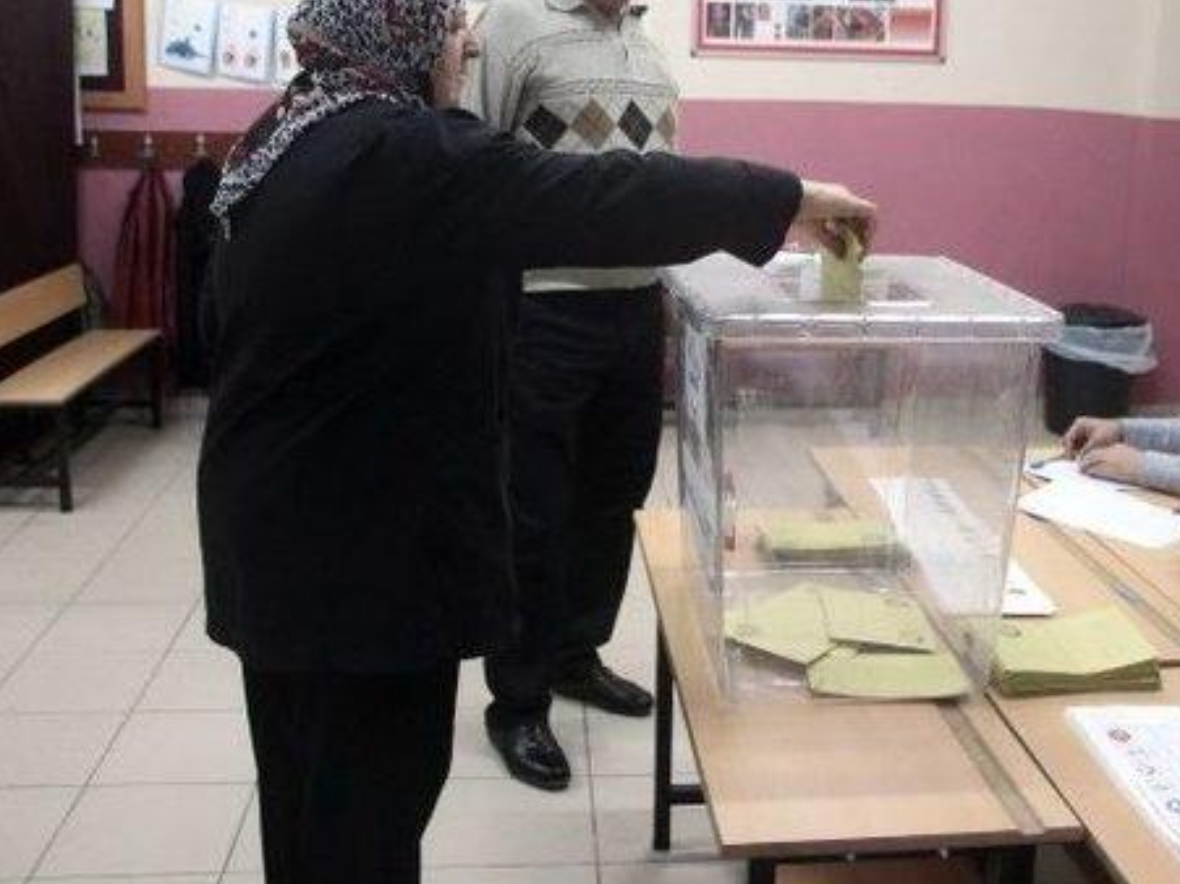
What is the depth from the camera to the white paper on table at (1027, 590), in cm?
187.4
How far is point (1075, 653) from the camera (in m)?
1.647
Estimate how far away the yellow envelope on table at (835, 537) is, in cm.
197.4
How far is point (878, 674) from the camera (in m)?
1.622
